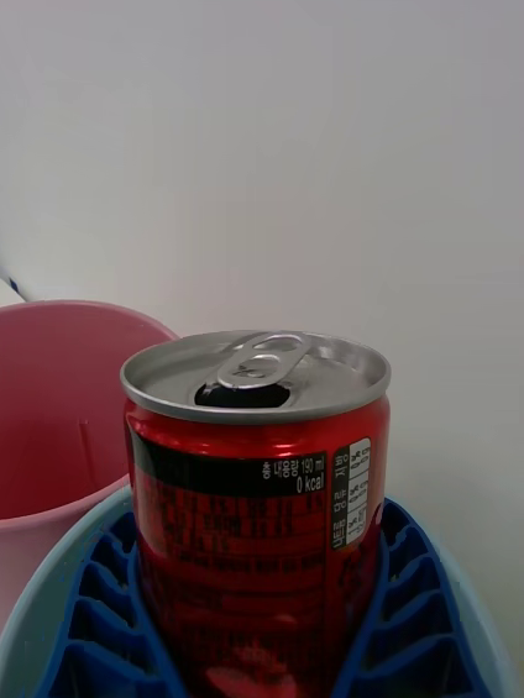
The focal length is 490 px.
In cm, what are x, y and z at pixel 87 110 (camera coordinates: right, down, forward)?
(-16.1, -21.9, 44.1)

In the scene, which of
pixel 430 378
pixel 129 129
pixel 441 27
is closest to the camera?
pixel 441 27

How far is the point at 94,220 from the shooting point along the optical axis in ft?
1.679

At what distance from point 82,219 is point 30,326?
24.6 centimetres

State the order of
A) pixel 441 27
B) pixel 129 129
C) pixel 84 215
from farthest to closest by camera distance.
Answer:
pixel 84 215 > pixel 129 129 > pixel 441 27

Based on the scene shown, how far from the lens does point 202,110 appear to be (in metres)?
0.346

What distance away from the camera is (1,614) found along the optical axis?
8.76 inches

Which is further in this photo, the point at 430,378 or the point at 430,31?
the point at 430,378

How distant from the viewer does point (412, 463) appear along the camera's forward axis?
1.130ft

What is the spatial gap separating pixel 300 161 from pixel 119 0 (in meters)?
0.199

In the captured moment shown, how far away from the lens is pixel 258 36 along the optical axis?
0.952 ft

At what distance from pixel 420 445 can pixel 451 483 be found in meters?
0.032

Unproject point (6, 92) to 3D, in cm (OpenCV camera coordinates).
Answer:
(-28.4, -28.6, 53.0)

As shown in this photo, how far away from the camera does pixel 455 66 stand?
0.743ft

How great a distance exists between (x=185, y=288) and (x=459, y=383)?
254 millimetres

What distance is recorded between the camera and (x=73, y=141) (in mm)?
479

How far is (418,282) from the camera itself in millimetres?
286

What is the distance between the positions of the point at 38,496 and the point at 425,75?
0.369 m

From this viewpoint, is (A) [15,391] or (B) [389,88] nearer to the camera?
(B) [389,88]

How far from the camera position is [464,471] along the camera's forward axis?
317 millimetres

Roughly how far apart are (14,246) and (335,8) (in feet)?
1.966

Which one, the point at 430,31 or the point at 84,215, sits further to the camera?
the point at 84,215

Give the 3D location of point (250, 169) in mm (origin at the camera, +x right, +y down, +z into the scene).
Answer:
(-8, -125, 338)
